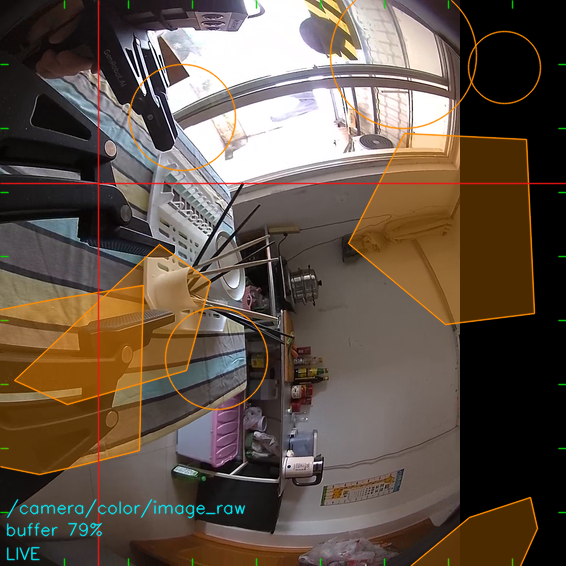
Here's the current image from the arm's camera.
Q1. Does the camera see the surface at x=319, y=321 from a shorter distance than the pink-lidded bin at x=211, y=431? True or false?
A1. false

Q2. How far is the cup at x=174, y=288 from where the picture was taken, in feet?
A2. Looking through the camera, the cup at x=174, y=288 is about 1.1 feet away.

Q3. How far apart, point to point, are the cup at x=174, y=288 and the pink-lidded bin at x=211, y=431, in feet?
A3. Measured point to point, the cup at x=174, y=288 and the pink-lidded bin at x=211, y=431 are 3.8 feet apart.

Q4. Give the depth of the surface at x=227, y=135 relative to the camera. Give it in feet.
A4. The estimated depth of the surface at x=227, y=135 from the camera is 10.6 feet.

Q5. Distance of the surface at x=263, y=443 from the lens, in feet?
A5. The depth of the surface at x=263, y=443 is 3.9 feet.

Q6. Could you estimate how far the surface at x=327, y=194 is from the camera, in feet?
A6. From the viewpoint of this photo, the surface at x=327, y=194 is 4.1 feet away.

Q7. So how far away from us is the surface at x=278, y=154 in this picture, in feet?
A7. The distance from the camera to the surface at x=278, y=154 is 8.6 feet.

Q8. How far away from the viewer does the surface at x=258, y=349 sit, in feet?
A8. The surface at x=258, y=349 lies at roughly 5.1 feet from the camera.

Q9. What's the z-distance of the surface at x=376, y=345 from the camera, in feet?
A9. The z-distance from the camera to the surface at x=376, y=345 is 4.3 feet.

